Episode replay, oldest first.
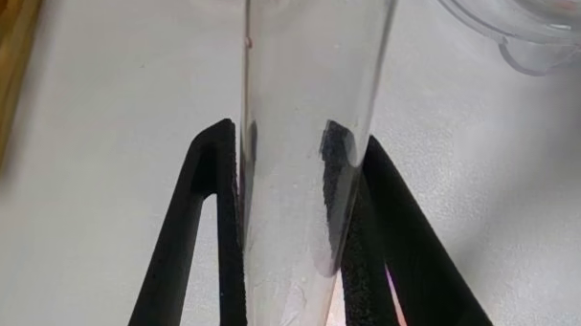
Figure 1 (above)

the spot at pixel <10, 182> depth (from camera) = 31 centimeters
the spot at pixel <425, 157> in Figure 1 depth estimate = 22 centimeters
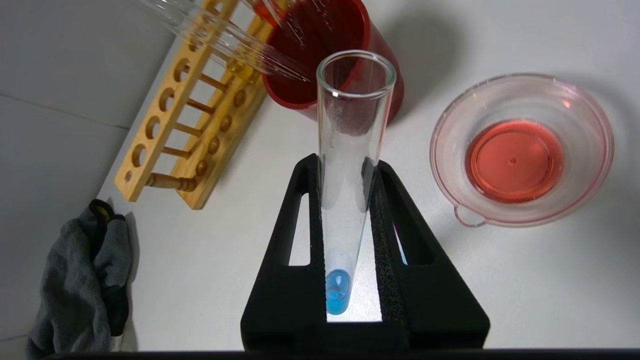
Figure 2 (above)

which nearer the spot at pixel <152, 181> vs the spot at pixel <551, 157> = the spot at pixel <551, 157>
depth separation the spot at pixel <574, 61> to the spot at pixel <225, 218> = 14 centimeters
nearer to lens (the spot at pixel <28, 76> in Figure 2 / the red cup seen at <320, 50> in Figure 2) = the red cup seen at <320, 50> in Figure 2
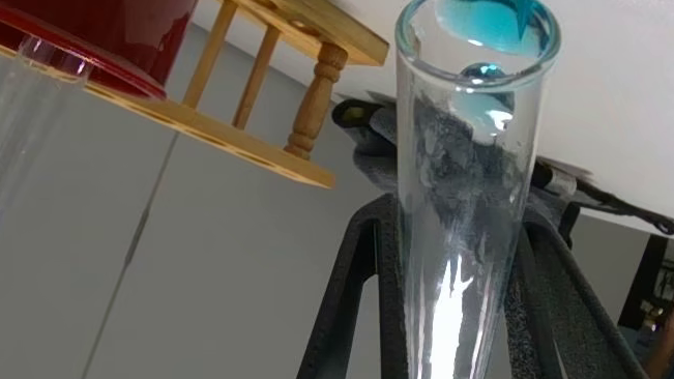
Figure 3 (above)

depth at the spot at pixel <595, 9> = 23 centimeters
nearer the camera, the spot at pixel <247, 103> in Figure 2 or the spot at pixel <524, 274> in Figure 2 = the spot at pixel <524, 274> in Figure 2
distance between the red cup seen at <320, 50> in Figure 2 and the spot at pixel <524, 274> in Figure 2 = 20 centimeters
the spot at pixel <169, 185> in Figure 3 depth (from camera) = 56 centimeters
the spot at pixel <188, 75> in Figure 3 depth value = 55 centimeters
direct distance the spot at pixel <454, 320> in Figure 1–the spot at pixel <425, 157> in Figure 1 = 14 centimeters
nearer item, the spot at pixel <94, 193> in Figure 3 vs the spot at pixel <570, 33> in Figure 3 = the spot at pixel <570, 33> in Figure 3
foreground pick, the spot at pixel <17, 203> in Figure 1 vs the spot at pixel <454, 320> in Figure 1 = the spot at pixel <454, 320> in Figure 1
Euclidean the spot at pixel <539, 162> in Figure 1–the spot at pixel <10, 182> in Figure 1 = 25 centimeters
